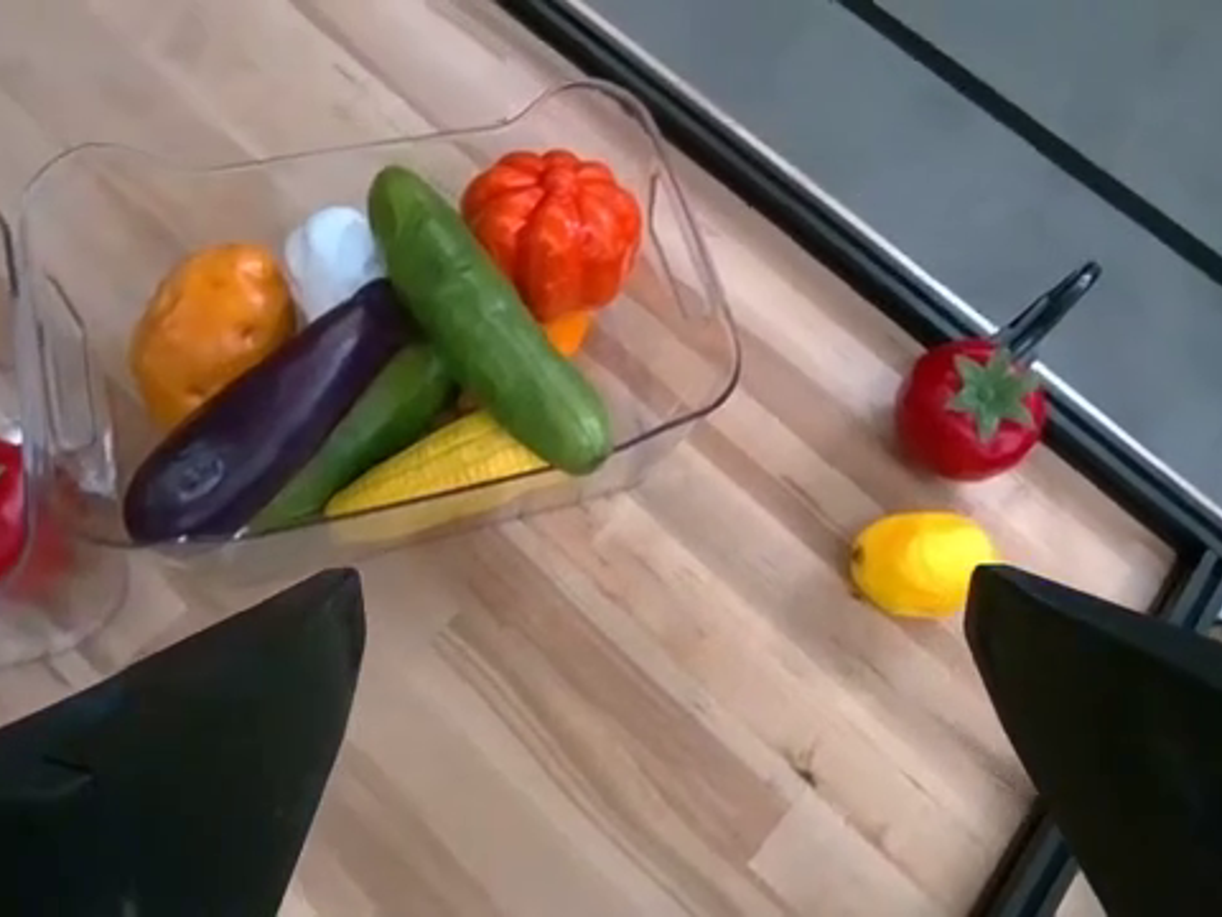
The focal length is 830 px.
the eggplant located at (x=271, y=406) to the pumpkin located at (x=548, y=227) straight line = 14 centimetres
the cucumber grip opening = 4 centimetres
